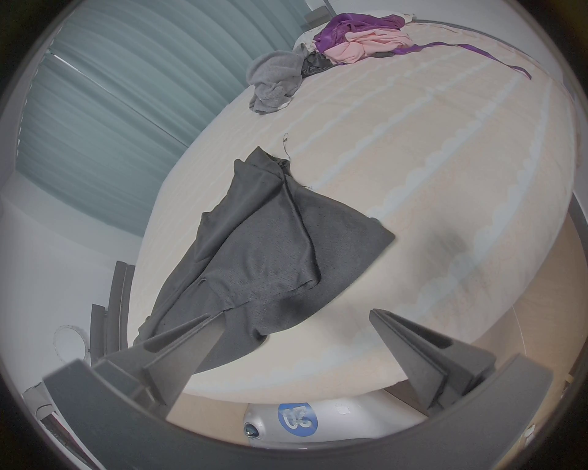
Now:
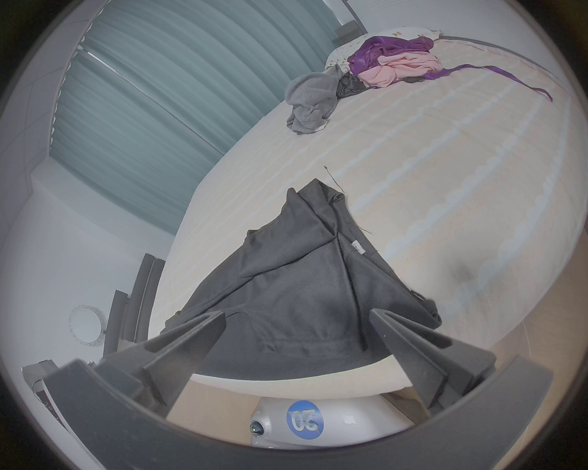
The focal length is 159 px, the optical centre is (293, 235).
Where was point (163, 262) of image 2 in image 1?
[133, 267]
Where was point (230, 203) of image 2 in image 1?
[192, 195]
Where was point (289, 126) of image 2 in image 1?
[252, 107]
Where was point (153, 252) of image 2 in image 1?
[125, 259]
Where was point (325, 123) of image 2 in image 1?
[288, 101]
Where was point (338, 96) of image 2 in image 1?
[303, 75]
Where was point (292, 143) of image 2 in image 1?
[254, 124]
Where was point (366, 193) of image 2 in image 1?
[333, 163]
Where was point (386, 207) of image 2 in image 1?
[357, 176]
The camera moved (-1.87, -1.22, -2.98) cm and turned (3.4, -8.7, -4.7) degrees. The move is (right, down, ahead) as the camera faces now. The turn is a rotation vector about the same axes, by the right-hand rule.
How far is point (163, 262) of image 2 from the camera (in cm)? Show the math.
Match in image 1: (133, 267)
Lens distortion: too large to triangulate
Depth by eye ≈ 189.3 cm
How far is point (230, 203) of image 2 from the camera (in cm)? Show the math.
Match in image 1: (192, 195)
Lens distortion: too large to triangulate
Depth by eye ≈ 48.0 cm
